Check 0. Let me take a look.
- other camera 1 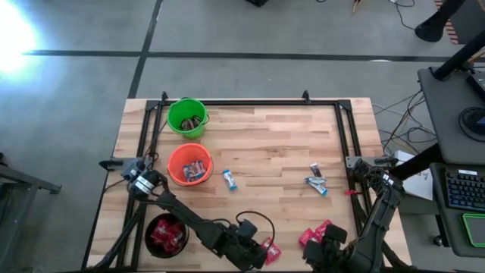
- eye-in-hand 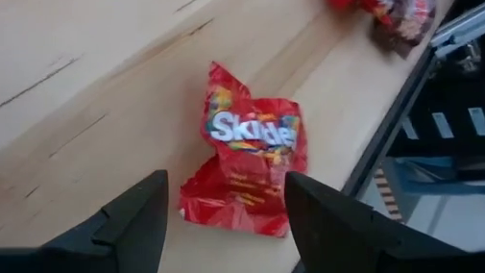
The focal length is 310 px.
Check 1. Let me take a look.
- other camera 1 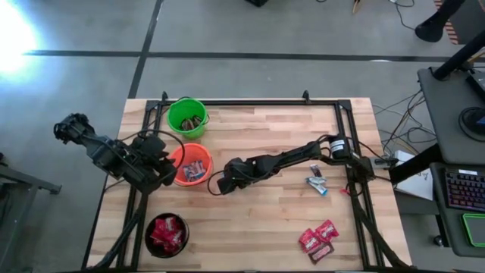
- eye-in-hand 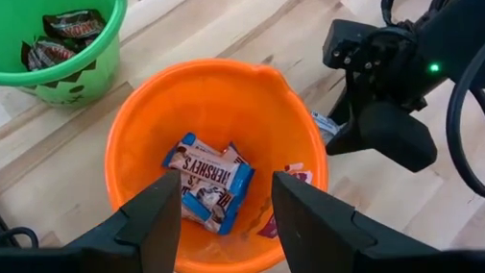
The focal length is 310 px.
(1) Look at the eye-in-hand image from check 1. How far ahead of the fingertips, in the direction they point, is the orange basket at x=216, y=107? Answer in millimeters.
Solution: about 200 millimetres
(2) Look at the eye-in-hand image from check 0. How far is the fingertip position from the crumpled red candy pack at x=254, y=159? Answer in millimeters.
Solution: about 33 millimetres
